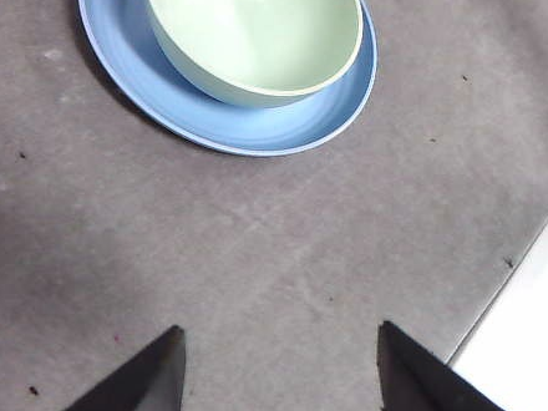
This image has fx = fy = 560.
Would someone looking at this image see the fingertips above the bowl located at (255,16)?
no

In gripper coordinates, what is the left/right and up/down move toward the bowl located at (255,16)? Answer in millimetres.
left by 21, up by 55

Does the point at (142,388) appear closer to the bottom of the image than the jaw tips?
yes

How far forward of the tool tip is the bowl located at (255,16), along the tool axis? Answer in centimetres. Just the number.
32.2

